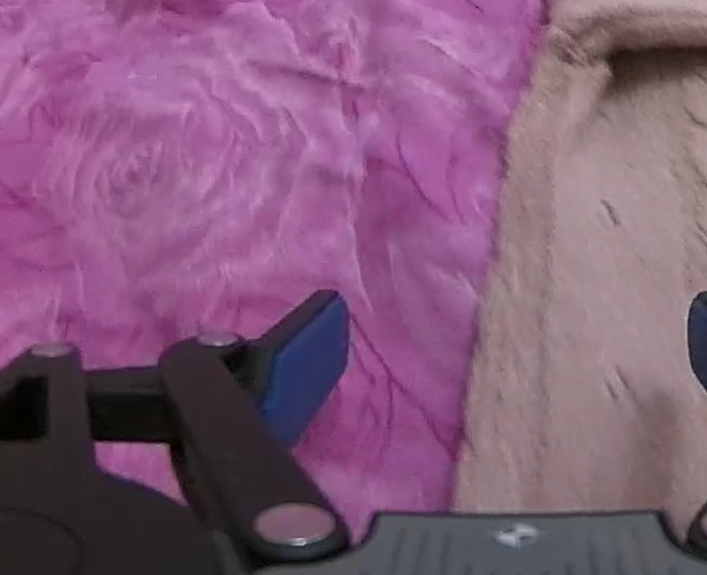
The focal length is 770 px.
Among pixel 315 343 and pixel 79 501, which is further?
pixel 315 343

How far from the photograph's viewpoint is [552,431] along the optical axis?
17.0cm

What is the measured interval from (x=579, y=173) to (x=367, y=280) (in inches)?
2.59

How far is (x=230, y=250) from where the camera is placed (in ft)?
0.70

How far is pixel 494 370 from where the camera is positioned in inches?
6.97

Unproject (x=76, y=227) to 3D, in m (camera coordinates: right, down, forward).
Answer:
(-0.091, -0.016, 0.238)

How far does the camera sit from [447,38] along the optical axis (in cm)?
24.1

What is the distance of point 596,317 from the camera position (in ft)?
0.60

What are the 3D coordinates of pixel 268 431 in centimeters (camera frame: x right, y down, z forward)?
(-1.0, 1.6, 8.3)

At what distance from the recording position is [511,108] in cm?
22.2

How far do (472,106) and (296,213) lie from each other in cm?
6.3

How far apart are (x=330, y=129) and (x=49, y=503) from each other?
0.17 meters

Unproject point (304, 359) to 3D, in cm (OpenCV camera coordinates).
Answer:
(-0.8, 1.1, 12.0)

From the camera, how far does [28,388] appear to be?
9.3cm

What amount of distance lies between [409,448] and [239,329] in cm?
5.4

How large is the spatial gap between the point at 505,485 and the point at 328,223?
0.09 meters

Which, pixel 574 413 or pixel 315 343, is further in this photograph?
pixel 574 413

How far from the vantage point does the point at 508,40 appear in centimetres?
24.2

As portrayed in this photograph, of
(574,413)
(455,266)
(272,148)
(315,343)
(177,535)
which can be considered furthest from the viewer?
(272,148)

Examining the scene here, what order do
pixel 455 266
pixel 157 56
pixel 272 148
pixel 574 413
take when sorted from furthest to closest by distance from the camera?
pixel 157 56 > pixel 272 148 > pixel 455 266 > pixel 574 413

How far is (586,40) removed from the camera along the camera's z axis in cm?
22.0

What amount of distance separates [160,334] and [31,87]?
130mm

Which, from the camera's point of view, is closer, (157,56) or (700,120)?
(700,120)
